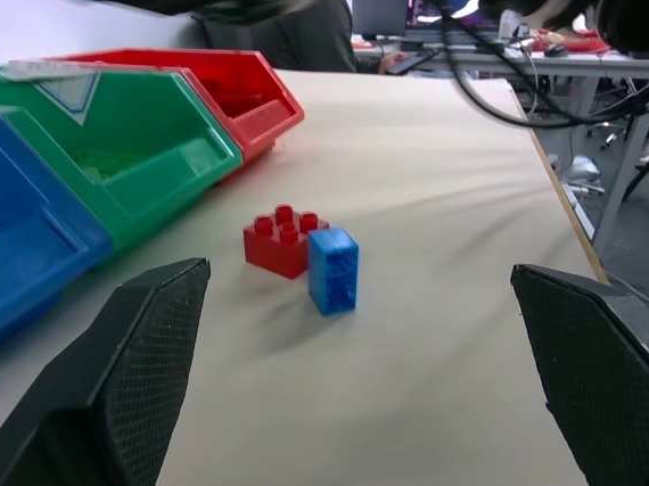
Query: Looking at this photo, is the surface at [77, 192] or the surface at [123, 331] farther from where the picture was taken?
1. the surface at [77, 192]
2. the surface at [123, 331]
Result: 1
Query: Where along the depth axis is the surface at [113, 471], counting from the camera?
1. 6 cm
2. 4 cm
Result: 1
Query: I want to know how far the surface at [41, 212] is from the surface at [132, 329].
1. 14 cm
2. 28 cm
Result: 1
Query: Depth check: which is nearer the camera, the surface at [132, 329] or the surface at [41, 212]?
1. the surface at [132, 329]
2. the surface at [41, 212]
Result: 1
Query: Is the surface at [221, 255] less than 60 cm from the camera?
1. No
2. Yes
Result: 2
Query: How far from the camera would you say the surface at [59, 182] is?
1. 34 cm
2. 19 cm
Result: 2
